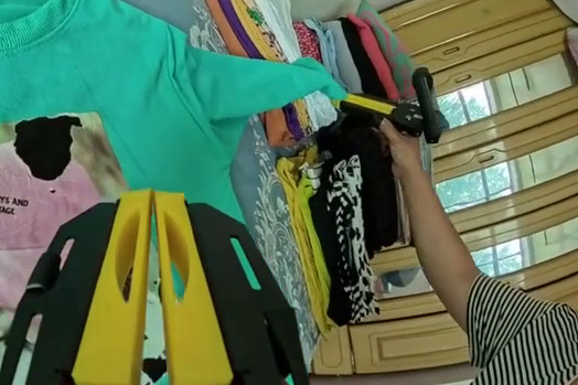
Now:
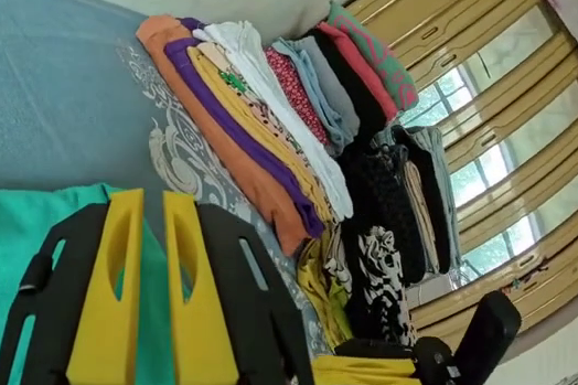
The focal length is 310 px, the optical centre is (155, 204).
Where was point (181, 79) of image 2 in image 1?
[220, 8]
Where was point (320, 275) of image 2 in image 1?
[294, 170]
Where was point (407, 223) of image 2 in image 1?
[387, 192]
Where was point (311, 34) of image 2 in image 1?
[339, 20]
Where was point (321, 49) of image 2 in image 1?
[344, 32]
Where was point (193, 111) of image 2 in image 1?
[223, 30]
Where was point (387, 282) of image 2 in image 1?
[345, 186]
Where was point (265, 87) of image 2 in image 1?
[278, 29]
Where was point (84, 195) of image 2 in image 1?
[154, 20]
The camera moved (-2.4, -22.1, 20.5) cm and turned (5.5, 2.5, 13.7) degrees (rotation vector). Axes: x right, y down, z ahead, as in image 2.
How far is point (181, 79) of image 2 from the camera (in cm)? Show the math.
Same point in image 1: (220, 8)
Lens distortion: too large to triangulate
Depth by eye ≈ 51.2 cm
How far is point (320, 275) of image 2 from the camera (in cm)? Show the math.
Same point in image 1: (294, 170)
Lens distortion: too large to triangulate
Depth by eye ≈ 53.9 cm
